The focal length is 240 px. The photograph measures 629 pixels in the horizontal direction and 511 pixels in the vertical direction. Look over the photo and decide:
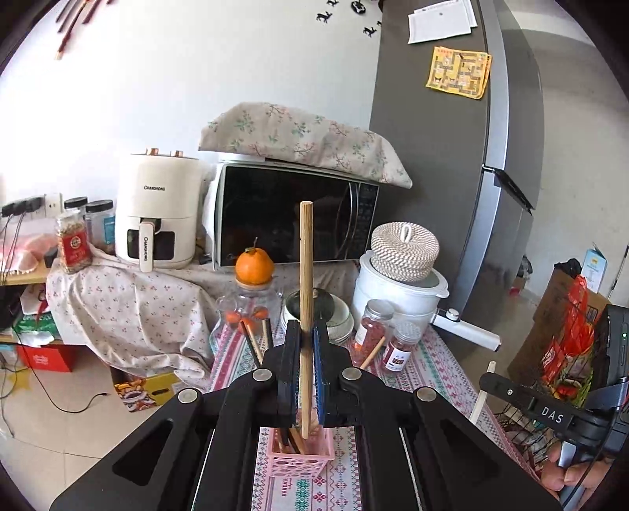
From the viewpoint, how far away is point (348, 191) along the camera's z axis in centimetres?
65.2

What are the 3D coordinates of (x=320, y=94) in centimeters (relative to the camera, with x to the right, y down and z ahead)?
(5.5, -69.4, 80.6)

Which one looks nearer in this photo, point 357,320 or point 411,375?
point 411,375

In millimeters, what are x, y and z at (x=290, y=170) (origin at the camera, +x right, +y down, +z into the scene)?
(-41, -228, 549)

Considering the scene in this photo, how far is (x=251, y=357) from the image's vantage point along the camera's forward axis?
476 millimetres

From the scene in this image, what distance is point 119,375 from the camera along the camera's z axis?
1.589 ft

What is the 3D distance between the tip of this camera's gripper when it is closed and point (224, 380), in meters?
0.362

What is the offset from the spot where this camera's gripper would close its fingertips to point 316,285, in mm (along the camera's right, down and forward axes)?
(28, 32, 647)

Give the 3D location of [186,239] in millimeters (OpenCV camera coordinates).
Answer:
(-317, -68, 572)

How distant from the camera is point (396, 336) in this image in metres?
0.446

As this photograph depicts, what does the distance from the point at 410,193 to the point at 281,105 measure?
1.818ft

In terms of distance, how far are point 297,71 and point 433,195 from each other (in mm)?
699

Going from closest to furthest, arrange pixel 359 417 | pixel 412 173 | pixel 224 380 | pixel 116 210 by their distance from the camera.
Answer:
pixel 359 417 < pixel 224 380 < pixel 116 210 < pixel 412 173

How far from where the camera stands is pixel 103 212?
0.477 metres

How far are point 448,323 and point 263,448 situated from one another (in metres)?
0.505

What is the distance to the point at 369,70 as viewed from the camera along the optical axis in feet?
2.718

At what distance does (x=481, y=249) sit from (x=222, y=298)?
2.440ft

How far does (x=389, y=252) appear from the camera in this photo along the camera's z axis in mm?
478

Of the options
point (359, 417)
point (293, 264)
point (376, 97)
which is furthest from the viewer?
point (376, 97)

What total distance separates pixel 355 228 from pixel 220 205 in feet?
1.304

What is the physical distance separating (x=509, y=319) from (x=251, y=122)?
2.220m

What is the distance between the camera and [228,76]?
62.9 centimetres

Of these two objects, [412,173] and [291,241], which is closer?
[291,241]

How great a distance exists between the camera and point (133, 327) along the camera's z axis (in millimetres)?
483

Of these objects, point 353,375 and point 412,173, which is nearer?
point 353,375

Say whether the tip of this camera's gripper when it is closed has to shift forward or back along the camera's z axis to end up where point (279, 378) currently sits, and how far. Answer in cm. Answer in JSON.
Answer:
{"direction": "back", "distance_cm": 5.2}

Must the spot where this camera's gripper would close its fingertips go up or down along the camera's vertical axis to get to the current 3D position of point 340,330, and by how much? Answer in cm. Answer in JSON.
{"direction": "down", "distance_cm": 10.8}
